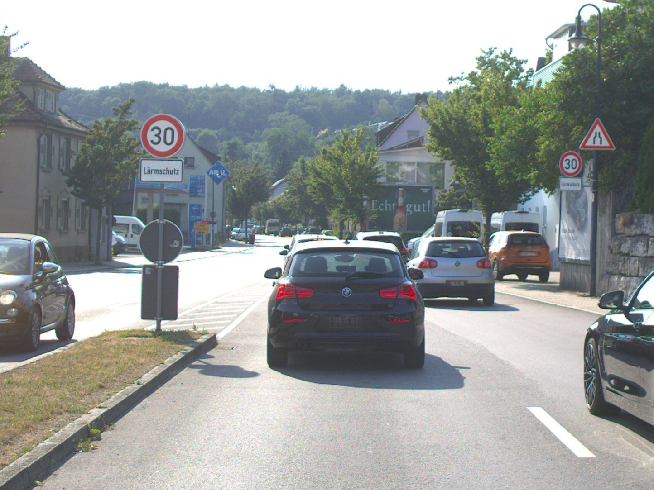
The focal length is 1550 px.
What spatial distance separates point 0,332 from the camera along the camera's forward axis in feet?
62.5

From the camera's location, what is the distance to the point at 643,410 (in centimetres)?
1231

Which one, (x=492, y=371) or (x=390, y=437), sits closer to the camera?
(x=390, y=437)

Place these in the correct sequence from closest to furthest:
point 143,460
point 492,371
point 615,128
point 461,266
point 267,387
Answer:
point 143,460 < point 267,387 < point 492,371 < point 461,266 < point 615,128

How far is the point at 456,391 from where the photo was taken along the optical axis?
15175 millimetres

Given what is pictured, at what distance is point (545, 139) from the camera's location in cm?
4128

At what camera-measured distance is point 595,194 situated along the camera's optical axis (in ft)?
130

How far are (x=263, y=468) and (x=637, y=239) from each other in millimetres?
26416

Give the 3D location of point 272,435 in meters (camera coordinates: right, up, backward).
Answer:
(-0.41, -1.41, -11.60)

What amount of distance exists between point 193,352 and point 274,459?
302 inches

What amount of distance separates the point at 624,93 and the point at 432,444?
2717 centimetres

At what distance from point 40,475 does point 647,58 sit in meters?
30.2

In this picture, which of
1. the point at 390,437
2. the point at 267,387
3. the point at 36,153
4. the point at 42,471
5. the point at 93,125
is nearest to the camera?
the point at 42,471

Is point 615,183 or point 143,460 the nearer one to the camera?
point 143,460

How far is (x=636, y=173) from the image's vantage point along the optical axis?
3702 cm

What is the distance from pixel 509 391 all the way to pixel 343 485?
6052 millimetres

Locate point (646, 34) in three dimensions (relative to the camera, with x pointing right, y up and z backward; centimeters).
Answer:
(812, 534, -3936)

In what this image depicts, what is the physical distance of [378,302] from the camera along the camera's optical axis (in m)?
16.4

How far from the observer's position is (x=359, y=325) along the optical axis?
16.4 metres

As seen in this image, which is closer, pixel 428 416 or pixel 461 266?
pixel 428 416

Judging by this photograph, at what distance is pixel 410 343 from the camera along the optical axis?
1635 cm

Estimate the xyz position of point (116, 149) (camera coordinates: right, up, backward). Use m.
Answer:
(-10.01, 4.53, -74.07)

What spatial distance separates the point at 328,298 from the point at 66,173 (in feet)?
194
